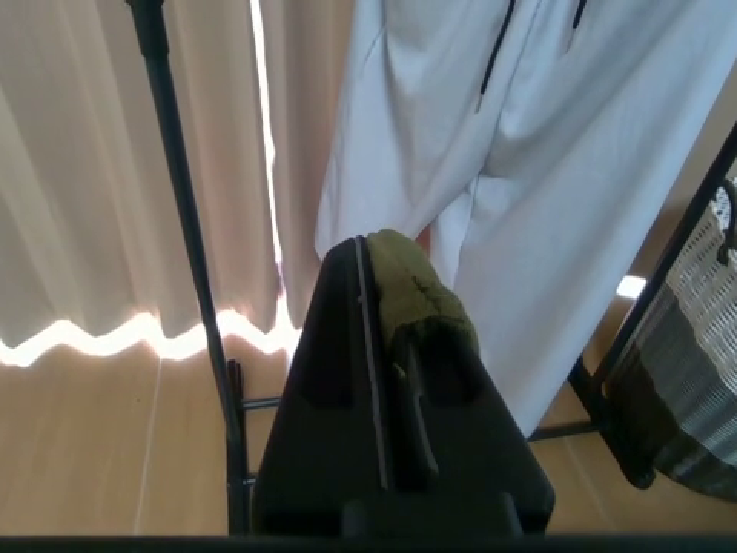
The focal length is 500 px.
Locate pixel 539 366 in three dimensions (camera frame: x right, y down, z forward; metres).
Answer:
(0.210, 0.110, 0.636)

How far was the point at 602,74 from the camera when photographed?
46.4 centimetres

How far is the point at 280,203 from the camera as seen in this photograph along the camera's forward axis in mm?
939

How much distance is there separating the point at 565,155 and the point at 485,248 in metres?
0.17

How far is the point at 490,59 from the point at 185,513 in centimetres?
85.7

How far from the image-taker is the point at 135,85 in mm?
762

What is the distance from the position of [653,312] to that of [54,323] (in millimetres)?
1247

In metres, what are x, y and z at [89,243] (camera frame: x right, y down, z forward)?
(-0.554, -0.066, 0.954)

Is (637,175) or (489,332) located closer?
(637,175)

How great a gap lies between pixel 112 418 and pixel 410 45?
0.90 m

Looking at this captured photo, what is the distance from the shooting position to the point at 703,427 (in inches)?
32.47

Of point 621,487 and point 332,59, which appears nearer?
point 332,59

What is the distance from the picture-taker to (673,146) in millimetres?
447

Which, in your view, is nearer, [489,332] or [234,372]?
[489,332]

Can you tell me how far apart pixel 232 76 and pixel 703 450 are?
0.98 m

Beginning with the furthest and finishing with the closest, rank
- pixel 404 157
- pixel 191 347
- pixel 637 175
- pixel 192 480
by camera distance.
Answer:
pixel 191 347 > pixel 192 480 > pixel 404 157 > pixel 637 175

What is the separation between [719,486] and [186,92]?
1128 mm

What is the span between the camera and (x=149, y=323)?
3.711 ft

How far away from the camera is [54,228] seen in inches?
35.56

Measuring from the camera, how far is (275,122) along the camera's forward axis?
83.2 centimetres

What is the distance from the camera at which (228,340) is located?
3.822 ft

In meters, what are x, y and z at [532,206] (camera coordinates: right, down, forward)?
(0.183, -0.080, 0.580)

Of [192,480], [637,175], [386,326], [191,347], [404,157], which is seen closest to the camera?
[386,326]
